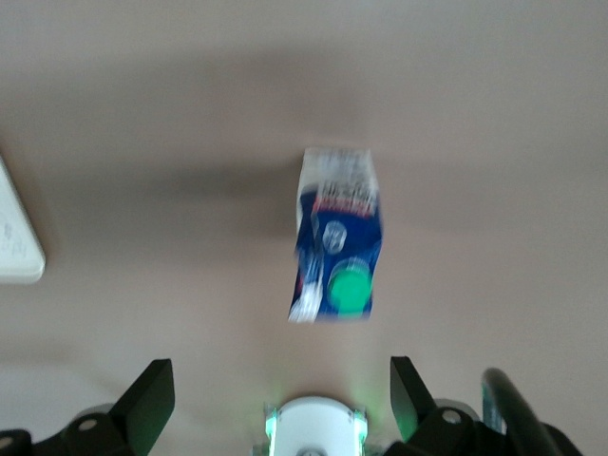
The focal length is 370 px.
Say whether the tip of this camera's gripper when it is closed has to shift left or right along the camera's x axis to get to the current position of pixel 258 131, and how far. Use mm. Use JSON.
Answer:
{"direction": "left", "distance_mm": 43}

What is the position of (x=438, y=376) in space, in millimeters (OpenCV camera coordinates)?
(220, 245, 609)

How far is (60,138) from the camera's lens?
43.6cm

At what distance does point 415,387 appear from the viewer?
4.83 inches

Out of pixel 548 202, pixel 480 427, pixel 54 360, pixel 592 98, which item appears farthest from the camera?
pixel 54 360

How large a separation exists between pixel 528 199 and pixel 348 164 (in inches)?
9.13

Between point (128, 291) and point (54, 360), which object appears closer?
point (128, 291)

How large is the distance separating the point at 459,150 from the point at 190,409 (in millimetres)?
648

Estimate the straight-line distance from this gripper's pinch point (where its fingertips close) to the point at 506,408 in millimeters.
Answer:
90

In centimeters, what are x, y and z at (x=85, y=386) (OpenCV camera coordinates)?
(-41.0, 29.2, 67.7)

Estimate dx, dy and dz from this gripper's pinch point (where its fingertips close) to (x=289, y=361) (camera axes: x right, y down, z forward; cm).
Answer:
(-1.7, 15.9, 44.6)

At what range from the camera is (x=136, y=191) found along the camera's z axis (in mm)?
466

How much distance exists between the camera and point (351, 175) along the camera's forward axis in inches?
14.46

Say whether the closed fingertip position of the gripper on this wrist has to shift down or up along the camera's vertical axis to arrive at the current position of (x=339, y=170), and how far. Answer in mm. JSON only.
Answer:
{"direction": "up", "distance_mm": 120}

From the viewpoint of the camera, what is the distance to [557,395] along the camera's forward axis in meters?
0.615

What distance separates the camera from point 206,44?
0.376 metres

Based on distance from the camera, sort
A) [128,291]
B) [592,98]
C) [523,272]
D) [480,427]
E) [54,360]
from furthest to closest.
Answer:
[54,360], [128,291], [523,272], [592,98], [480,427]

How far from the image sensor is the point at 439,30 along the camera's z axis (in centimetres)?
35.9

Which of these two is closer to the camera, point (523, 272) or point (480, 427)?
point (480, 427)

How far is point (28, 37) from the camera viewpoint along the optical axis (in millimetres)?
383

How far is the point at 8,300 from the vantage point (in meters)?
0.577

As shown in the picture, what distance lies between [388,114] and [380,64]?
0.053m

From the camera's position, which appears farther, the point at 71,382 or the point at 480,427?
the point at 71,382

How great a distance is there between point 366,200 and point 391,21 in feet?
0.617

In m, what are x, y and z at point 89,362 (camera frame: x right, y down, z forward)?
(-0.382, 0.234, 0.642)

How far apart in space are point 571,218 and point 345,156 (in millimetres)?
294

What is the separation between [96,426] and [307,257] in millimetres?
179
